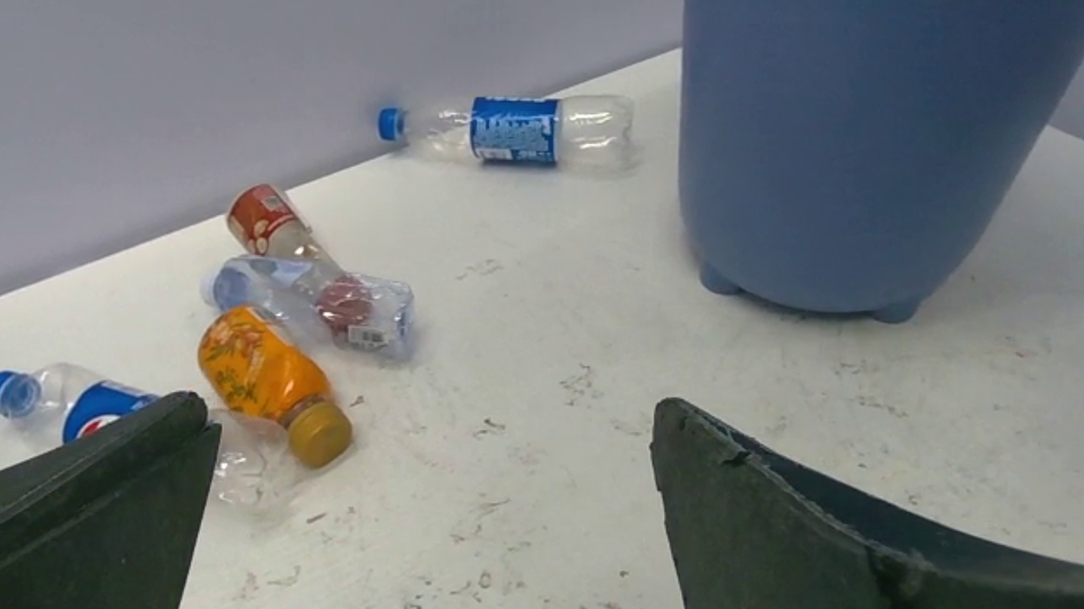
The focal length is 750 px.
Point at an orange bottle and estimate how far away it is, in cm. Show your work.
Position in the image: (266, 377)
Opposite edges: (214, 325), (339, 455)
Apparent size = sqrt((339 - 214)^2 + (455 - 325)^2) = 180 px
True size ≈ 12.1 cm
Distance from the camera = focal length * true size / apparent size = 750 * 12.1 / 180 = 50.4 cm
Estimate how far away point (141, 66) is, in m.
0.601
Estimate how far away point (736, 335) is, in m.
0.525
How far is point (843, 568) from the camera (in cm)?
7.4
